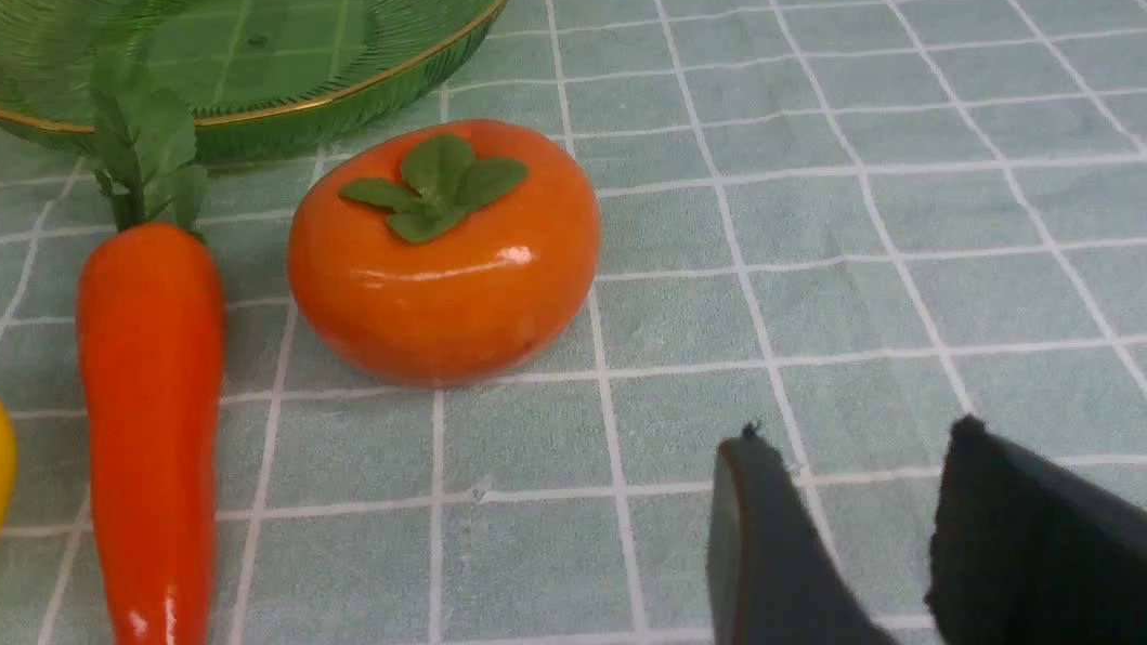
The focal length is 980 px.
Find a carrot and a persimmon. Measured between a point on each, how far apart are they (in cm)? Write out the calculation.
Carrot: pixel (153, 321), depth ≈ 26.5 cm
Persimmon: pixel (441, 259), depth ≈ 24.8 cm
Difference in the image plane ≈ 8.0 cm
Depth difference = 26.5 - 24.8 = 1.7 cm
Distance = √(difference in the image plane² + depth difference²) = √(8.0² + 1.7²) = 8.2 cm
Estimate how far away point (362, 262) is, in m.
0.25
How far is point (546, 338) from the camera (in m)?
0.27
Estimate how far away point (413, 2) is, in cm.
45.1
